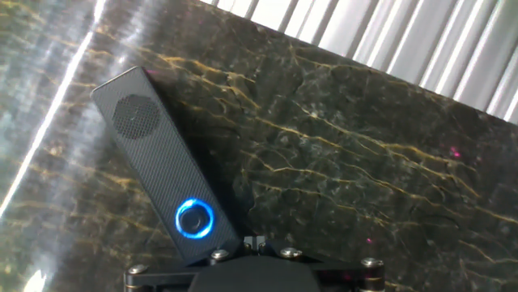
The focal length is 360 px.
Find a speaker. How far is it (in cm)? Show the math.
Location: (142, 129)
Edge pixels: (139, 179), (189, 151)
Apparent span = sqrt((189 - 139)**2 + (179 - 151)**2) = 57 px
True span ~ 5.3 cm
Distance from the camera = focal length * true span / apparent span = 360 * 5.3 / 57 = 33.5 cm
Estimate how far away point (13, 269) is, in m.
0.412
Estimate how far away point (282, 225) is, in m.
0.402
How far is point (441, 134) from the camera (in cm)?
39.8
